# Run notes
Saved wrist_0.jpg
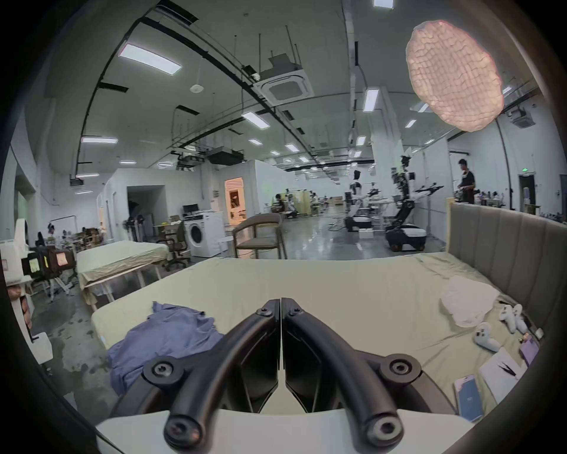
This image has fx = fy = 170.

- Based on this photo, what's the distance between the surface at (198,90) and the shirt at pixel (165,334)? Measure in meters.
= 3.74
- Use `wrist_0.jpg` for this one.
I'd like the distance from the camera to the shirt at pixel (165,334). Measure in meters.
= 0.43
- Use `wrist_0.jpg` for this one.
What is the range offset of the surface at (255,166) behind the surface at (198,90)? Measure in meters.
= 5.06
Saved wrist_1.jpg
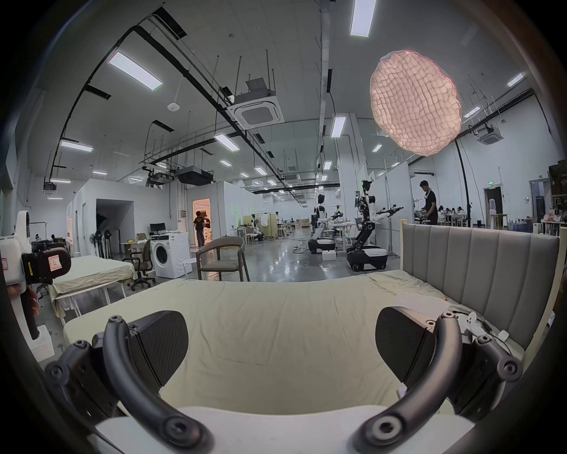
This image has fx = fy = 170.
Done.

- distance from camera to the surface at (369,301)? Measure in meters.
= 0.74
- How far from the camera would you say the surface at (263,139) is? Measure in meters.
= 7.45
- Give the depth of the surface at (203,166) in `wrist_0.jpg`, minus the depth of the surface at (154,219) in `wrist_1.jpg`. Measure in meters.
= 1.32
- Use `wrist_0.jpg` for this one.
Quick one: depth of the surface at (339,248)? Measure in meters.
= 2.94
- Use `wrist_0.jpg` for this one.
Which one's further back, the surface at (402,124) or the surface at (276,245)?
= surface at (402,124)
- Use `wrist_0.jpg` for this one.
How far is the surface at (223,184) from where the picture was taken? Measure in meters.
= 8.22
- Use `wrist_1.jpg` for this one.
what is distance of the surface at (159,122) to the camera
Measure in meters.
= 4.54
